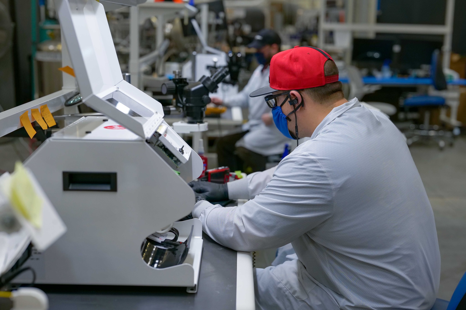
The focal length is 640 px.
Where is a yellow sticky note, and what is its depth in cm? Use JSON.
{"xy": [25, 196], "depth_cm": 140.2}
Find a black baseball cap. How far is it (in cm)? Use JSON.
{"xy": [265, 39], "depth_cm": 408.6}
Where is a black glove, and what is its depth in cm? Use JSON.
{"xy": [210, 190], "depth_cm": 229.8}
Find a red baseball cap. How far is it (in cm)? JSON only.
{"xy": [297, 70], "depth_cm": 205.0}
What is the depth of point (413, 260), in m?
1.919
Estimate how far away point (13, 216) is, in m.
1.442
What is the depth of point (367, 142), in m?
1.944
